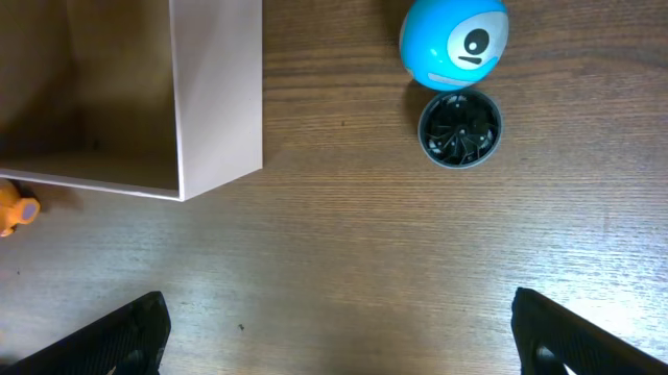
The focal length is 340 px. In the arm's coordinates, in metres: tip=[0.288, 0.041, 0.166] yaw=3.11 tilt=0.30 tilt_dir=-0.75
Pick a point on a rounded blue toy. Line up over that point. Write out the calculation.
Rounded blue toy: at (453, 40)
Spot straight below the gripper: (384, 180)
Gap right in the image ≈ 0.038 m
Gap up in the image ≈ 0.089 m
Image right, in the arm's axes = (cos(yaw), sin(yaw)) = (cos(3.11), sin(3.11)) = (-1.000, 0.032)
Image up, in the arm's axes = (-sin(yaw), cos(yaw)) = (-0.032, -1.000)
Move = gap right × image right + gap up × image up = 0.038 × (-1.000, 0.032) + 0.089 × (-0.032, -1.000) = (-0.041, -0.088) m
Goal = tip + move = (0.288, 0.041) + (-0.041, -0.088) = (0.247, -0.047) m
Length of the move = √((-0.041)² + (-0.088)²) = 0.097 m
Lined up already (within 0.02 m)? 0.097 ≥ 0.02, so no
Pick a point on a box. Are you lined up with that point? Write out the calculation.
Box: at (130, 73)
Spot straight below the gripper: (384, 180)
Gap right in the image ≈ -0.224 m
Gap up in the image ≈ 0.084 m
Image right, in the arm's axes = (cos(yaw), sin(yaw)) = (cos(3.11), sin(3.11)) = (-1.000, 0.032)
Image up, in the arm's axes = (-sin(yaw), cos(yaw)) = (-0.032, -1.000)
Move = gap right × image right + gap up × image up = -0.224 × (-1.000, 0.032) + 0.084 × (-0.032, -1.000) = (0.221, -0.091) m
Goal = tip + move = (0.288, 0.041) + (0.221, -0.091) = (0.509, -0.050) m
Length of the move = √(0.221² + (-0.091)²) = 0.239 m
Lined up (within 0.02 m)? 0.239 ≥ 0.02, so no
